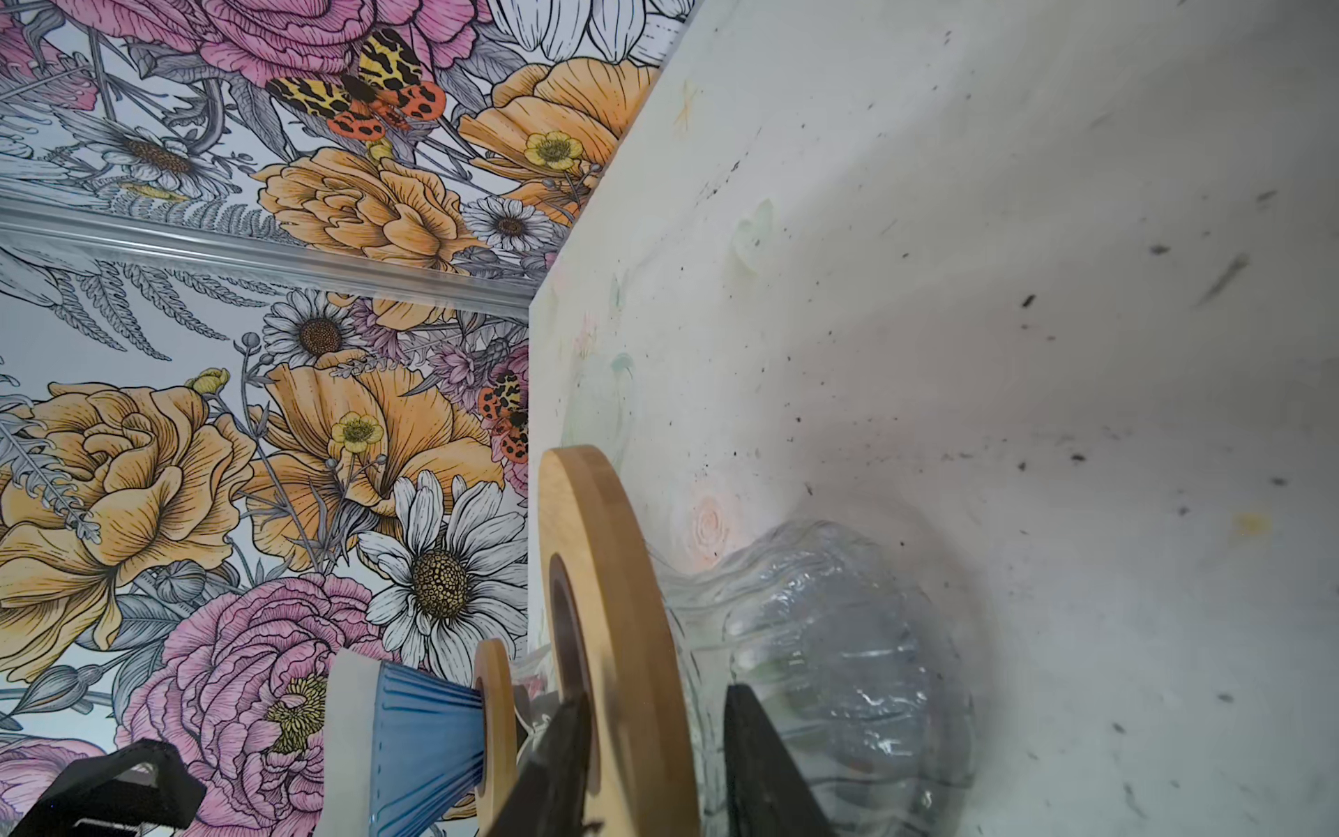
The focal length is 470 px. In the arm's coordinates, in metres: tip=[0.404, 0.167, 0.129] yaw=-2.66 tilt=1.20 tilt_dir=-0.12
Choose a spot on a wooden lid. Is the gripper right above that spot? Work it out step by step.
Wooden lid: pixel (616, 579)
Going straight down, the gripper lands at: (991, 633)
Gap right in the picture ≈ 0.006 m, ignoring height (the point only appears left of the landing spot because of the viewpoint)
Gap up in the picture ≈ 0.026 m
Picture right, in the arm's axes = (cos(yaw), sin(yaw)) = (cos(-2.66), sin(-2.66)) = (-0.886, -0.463)
Picture up, in the arm's axes = (-sin(yaw), cos(yaw)) = (0.463, -0.886)
Move = gap right × picture right + gap up × picture up = 0.006 × (-0.886, -0.463) + 0.026 × (0.463, -0.886) = (0.007, -0.026) m
Goal = tip + move = (0.404, 0.167) + (0.007, -0.026) = (0.411, 0.141) m
Distance to move = √(0.007² + (-0.026)²) = 0.027 m
Lined up (within 0.02 m)? 0.027 ≥ 0.02, so no
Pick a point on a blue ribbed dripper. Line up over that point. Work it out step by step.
Blue ribbed dripper: pixel (427, 732)
Going straight down, the gripper lands at: (991, 633)
Gap right in the picture ≈ -0.194 m
Gap up in the picture ≈ -0.076 m
Picture right, in the arm's axes = (cos(yaw), sin(yaw)) = (cos(-2.66), sin(-2.66)) = (-0.886, -0.463)
Picture up, in the arm's axes = (-sin(yaw), cos(yaw)) = (0.463, -0.886)
Move = gap right × picture right + gap up × picture up = -0.194 × (-0.886, -0.463) + (-0.076) × (0.463, -0.886) = (0.137, 0.157) m
Goal = tip + move = (0.404, 0.167) + (0.137, 0.157) = (0.541, 0.324) m
Distance to move = √(0.137² + 0.157²) = 0.208 m
Lined up to begin with (within 0.02 m)? 0.208 ≥ 0.02, so no
